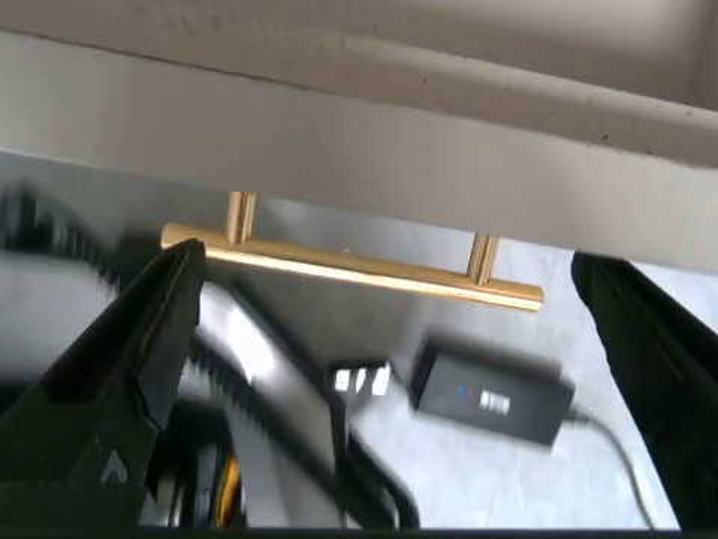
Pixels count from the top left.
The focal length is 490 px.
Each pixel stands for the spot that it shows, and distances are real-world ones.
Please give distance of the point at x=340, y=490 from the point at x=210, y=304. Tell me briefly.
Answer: 0.215 m or so.
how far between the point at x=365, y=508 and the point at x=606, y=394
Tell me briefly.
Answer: They're about 0.496 m apart.
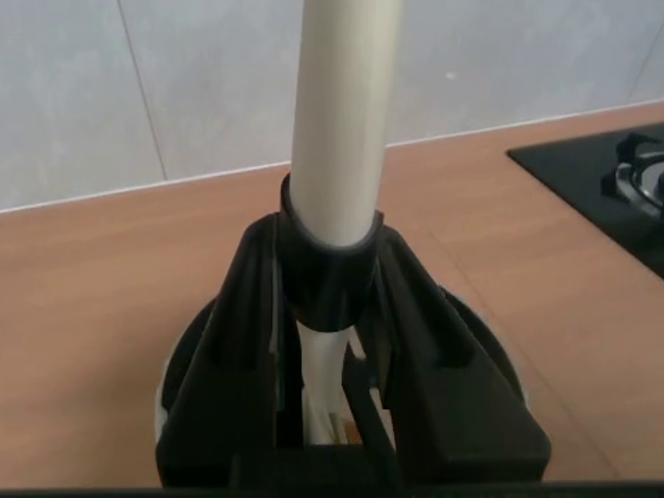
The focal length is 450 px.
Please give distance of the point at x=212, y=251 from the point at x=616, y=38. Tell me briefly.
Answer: 0.755 m or so.
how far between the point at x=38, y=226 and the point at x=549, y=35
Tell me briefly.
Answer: They're about 0.806 m apart.
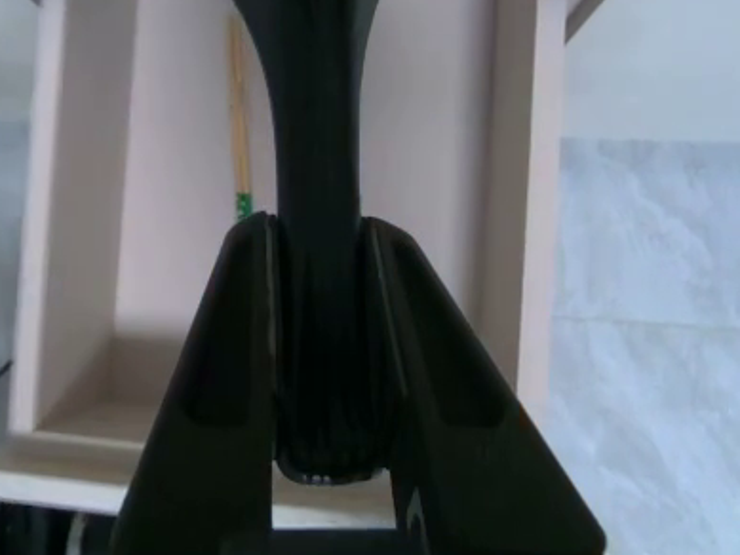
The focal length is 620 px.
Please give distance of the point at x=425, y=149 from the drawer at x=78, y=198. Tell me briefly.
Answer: 0.297 m or so.
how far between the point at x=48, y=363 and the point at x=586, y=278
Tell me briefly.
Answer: They're about 0.752 m apart.
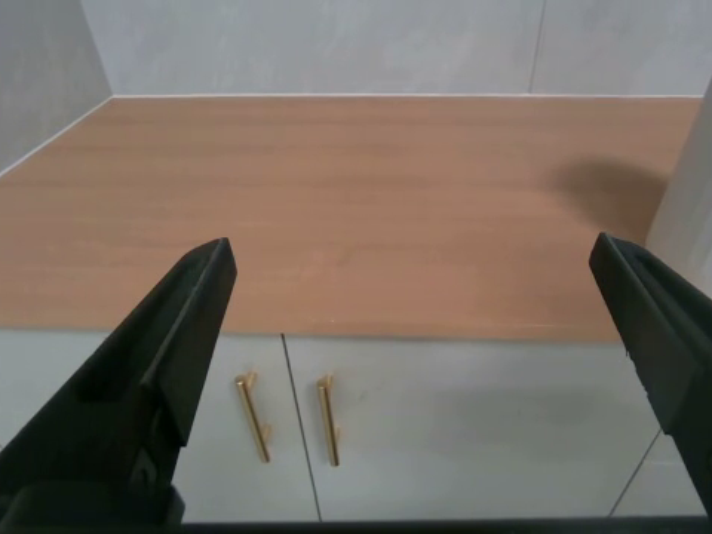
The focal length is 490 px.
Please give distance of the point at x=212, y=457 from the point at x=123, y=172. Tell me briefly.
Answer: 0.399 m or so.
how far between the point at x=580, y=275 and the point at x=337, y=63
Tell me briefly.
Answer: They're about 0.618 m apart.
